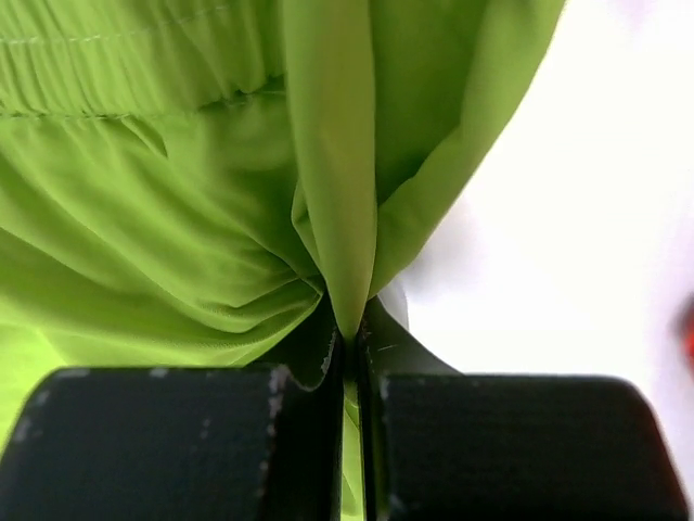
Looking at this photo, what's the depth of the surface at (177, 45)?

108 mm.

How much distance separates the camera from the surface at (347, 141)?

113 mm.

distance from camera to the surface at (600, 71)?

122 mm.

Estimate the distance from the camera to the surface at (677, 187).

136 mm.

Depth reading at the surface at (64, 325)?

154 mm.

